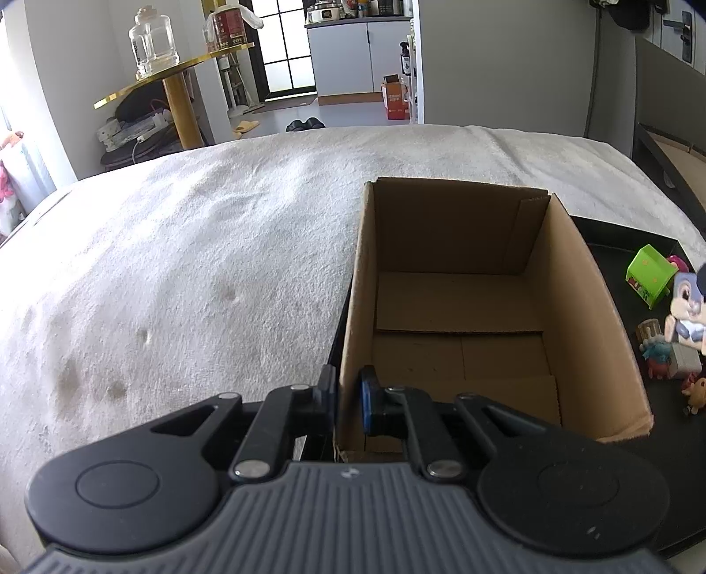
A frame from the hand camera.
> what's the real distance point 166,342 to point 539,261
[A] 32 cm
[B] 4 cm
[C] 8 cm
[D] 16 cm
A
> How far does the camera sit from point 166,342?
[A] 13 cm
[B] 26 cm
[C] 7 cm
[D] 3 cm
B
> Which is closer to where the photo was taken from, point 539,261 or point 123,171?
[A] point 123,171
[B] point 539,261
B
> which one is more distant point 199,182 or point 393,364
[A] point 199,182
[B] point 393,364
A
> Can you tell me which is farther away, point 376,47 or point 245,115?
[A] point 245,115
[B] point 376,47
A
